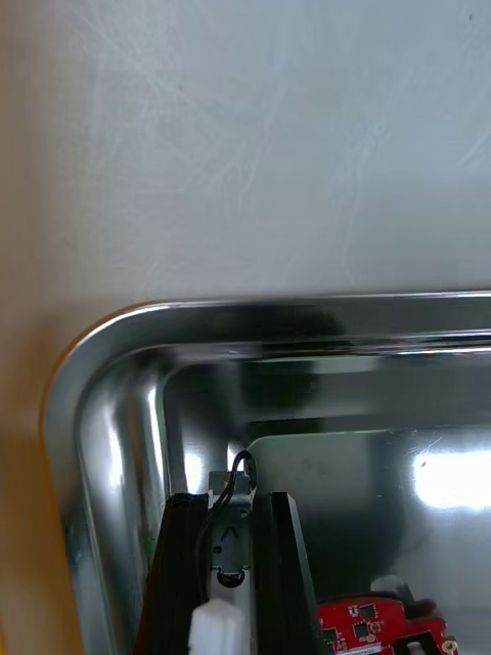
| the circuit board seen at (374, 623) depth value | 16.7 centimeters |
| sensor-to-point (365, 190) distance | 12.6 centimeters |
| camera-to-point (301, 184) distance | 12.5 centimeters |
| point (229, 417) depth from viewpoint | 14.4 centimeters |
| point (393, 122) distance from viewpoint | 12.1 centimeters |
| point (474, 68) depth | 11.7 centimeters |
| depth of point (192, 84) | 11.7 centimeters |
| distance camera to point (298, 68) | 11.6 centimeters |
